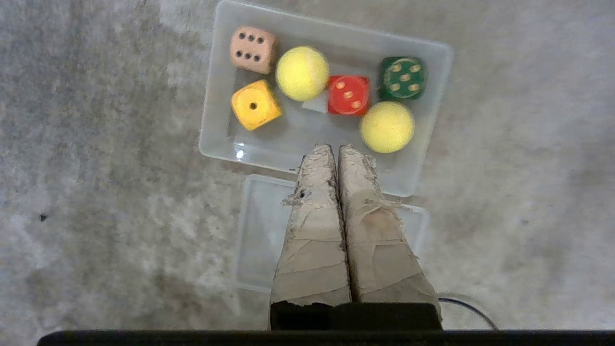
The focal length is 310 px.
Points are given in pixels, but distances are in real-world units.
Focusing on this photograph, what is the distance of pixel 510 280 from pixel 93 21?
71.7 cm

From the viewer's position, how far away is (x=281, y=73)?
1.205ft

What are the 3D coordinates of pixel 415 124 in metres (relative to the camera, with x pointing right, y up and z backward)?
(0.133, 0.062, -0.379)

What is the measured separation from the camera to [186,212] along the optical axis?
0.472 metres

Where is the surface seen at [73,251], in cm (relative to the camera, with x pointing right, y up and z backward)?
(-38.1, -12.4, -49.5)

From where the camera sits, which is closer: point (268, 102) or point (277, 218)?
point (268, 102)

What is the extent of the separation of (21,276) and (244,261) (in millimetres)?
379

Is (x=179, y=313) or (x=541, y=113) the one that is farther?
(x=179, y=313)

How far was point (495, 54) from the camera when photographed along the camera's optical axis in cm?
40.5

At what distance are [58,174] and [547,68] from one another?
0.723 m

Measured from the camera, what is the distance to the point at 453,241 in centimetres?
46.0

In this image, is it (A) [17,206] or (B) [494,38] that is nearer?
(B) [494,38]

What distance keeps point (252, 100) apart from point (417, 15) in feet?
0.798

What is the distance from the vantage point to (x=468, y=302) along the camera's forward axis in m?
0.480

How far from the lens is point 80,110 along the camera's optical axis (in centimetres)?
44.9

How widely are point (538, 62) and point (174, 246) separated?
58.7 centimetres

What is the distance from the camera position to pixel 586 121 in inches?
16.43

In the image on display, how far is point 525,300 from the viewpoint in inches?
18.64

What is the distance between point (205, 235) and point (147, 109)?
0.672ft

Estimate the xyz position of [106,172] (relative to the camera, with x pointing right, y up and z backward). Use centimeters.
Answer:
(-30.7, 0.3, -46.6)

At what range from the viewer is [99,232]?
1.596 ft
